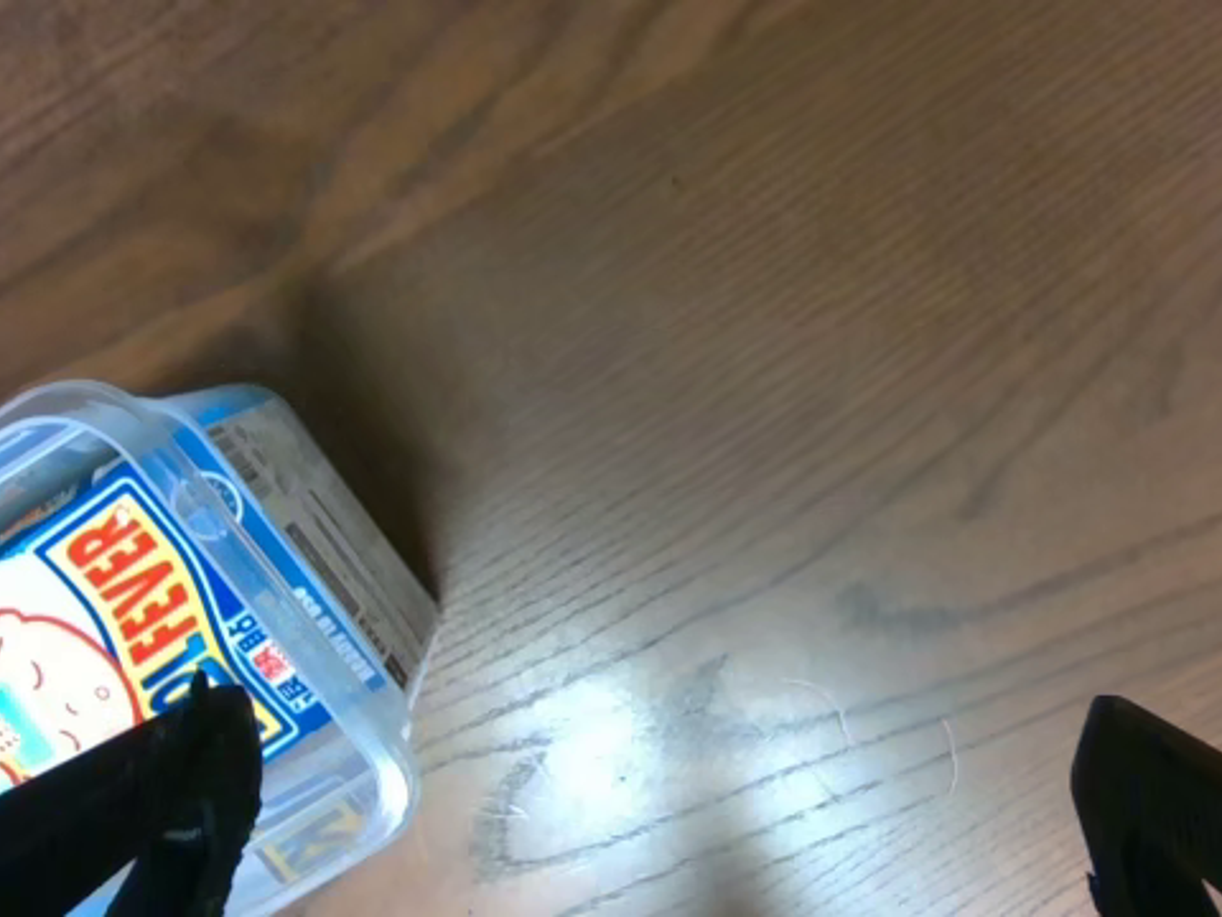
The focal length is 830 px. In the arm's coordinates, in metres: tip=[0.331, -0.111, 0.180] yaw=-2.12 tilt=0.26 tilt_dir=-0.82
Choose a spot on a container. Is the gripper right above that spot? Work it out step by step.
Container: pixel (92, 472)
Going straight down, the gripper lands at: (628, 455)
Error right in the image ≈ -0.153 m
Error up in the image ≈ 0.004 m
Image right, in the arm's axes = (cos(yaw), sin(yaw)) = (cos(-2.12), sin(-2.12)) = (-0.522, -0.853)
Image up, in the arm's axes = (-sin(yaw), cos(yaw)) = (0.853, -0.522)
Move = error right × image right + error up × image up = -0.153 × (-0.522, -0.853) + 0.004 × (0.853, -0.522) = (0.083, 0.128) m
Goal = tip + move = (0.331, -0.111) + (0.083, 0.128) = (0.414, 0.017) m
Distance to move = √(0.083² + 0.128²) = 0.153 m
Lined up (within 0.02 m)? 0.153 ≥ 0.02, so no
